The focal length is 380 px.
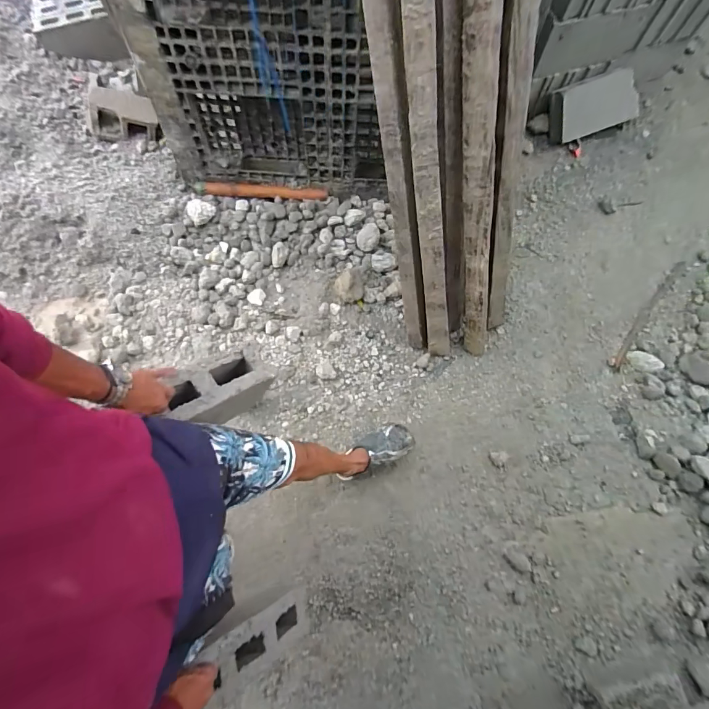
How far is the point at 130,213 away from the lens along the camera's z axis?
4.970 feet

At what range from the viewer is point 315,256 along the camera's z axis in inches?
59.54

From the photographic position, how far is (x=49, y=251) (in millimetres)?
1521

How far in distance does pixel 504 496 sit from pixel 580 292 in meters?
0.881

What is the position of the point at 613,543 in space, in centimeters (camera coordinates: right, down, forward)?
(77.6, 56.5, 113.4)

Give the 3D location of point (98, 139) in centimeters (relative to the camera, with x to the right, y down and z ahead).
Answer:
(-116.5, -97.9, 172.4)

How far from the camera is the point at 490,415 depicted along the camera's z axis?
1.301m

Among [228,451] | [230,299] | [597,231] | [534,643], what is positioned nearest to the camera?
[228,451]

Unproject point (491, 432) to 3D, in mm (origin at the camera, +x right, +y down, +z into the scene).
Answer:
(461, 262, 1270)

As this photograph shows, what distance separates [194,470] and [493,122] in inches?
40.31

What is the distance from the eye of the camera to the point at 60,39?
6.344 feet

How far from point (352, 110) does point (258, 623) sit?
146.9 cm

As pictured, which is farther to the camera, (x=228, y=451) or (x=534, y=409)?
(x=534, y=409)

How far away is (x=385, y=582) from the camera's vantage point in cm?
108.1

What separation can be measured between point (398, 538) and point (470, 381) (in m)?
0.580

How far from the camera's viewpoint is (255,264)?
1524mm

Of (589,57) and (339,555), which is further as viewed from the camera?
(589,57)

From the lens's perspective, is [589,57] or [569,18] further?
[589,57]

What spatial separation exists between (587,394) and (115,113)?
231.8 centimetres

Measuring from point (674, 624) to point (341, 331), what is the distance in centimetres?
130.4

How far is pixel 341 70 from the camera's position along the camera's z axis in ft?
3.910

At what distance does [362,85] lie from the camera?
4.022ft

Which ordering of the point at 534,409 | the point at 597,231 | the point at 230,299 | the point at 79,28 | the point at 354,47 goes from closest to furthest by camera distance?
the point at 354,47 < the point at 534,409 < the point at 230,299 < the point at 597,231 < the point at 79,28
